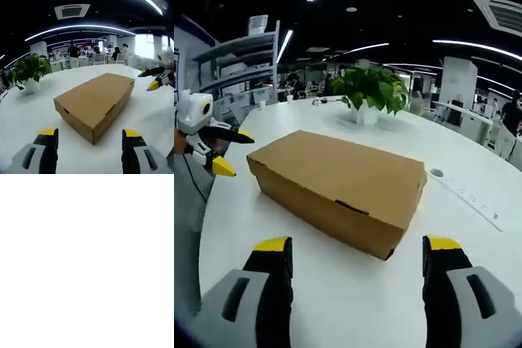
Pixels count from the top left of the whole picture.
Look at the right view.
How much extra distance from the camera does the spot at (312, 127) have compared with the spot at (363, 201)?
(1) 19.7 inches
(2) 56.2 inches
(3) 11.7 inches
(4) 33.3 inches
(1)
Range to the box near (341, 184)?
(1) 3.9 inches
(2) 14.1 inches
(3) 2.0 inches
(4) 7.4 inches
(4)
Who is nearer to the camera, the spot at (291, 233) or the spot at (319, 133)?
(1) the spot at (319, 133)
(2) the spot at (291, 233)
(2)
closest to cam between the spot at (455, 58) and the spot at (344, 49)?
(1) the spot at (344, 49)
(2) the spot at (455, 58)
(2)
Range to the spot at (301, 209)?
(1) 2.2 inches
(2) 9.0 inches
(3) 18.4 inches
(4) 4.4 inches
(2)
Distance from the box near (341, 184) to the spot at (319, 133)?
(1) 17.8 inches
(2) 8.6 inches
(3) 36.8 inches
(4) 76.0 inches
(1)
